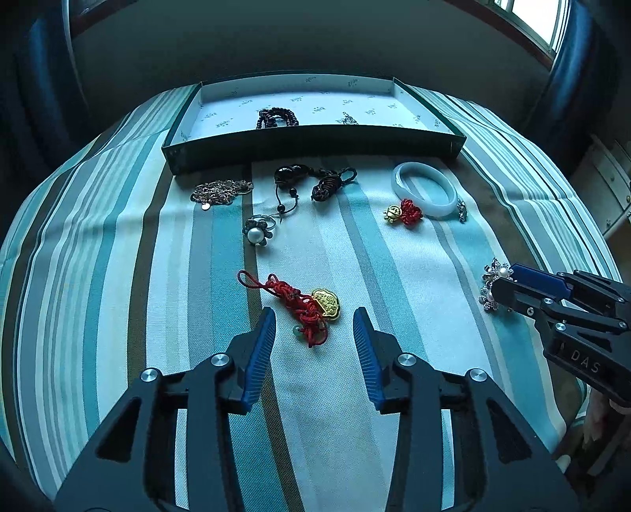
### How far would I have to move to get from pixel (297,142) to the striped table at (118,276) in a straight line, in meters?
A string stretched from pixel (297,142) to the striped table at (118,276) would measure 0.192 m.

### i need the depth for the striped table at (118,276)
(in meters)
The striped table at (118,276) lies at roughly 0.142 m from the camera.

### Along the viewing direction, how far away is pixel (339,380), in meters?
The depth of pixel (339,380) is 0.121 m.

